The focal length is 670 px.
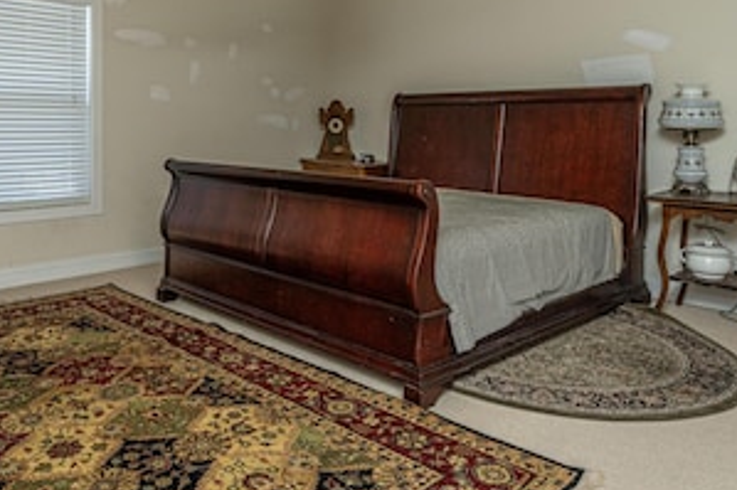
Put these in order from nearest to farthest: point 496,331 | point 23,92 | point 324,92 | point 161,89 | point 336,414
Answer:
point 336,414, point 496,331, point 23,92, point 161,89, point 324,92

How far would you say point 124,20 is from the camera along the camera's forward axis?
4851 millimetres

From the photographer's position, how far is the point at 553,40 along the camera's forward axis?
5.04 metres

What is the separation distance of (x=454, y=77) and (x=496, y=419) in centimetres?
344

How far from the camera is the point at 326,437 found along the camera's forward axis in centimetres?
266

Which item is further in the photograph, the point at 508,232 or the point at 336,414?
the point at 508,232

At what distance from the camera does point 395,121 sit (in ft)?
18.7

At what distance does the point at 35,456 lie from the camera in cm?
240

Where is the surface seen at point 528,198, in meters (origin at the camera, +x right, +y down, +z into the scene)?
(1.07, -0.36, 4.82)

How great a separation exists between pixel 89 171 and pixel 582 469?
391 cm

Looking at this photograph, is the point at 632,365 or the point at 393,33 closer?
the point at 632,365

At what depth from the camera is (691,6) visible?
4439mm

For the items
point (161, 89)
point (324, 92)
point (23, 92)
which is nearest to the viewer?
point (23, 92)

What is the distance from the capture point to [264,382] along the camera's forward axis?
3105 mm

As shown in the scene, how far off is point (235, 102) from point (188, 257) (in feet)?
6.91

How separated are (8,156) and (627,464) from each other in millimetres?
4087

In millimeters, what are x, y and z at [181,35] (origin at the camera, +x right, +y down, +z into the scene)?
(-1570, -1756, 5277)

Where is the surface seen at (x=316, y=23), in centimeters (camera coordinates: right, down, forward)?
(-53, -224, 646)

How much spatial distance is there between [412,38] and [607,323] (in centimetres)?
299

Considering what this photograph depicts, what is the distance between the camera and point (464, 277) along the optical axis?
3181 millimetres

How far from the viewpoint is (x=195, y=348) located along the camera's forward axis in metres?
3.48

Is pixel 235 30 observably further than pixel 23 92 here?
Yes

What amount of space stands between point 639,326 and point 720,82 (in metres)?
1.65
